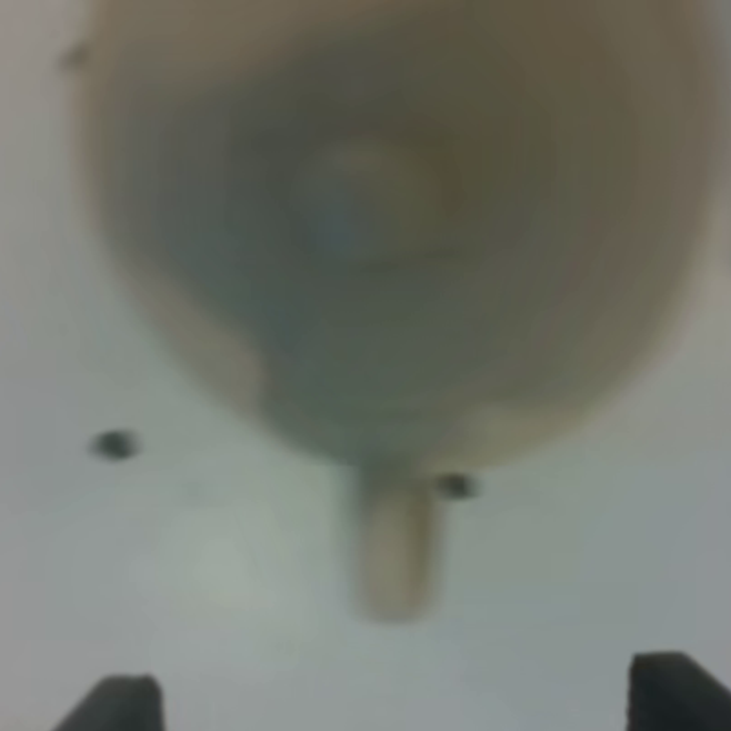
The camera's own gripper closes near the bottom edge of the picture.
Compared with the fingertips, the teapot located at x=393, y=219 sits off to the side by 0.4 inches to the right.
According to the wrist camera, the teapot located at x=393, y=219 sits relative to the claw's center line at 1.2 inches up.
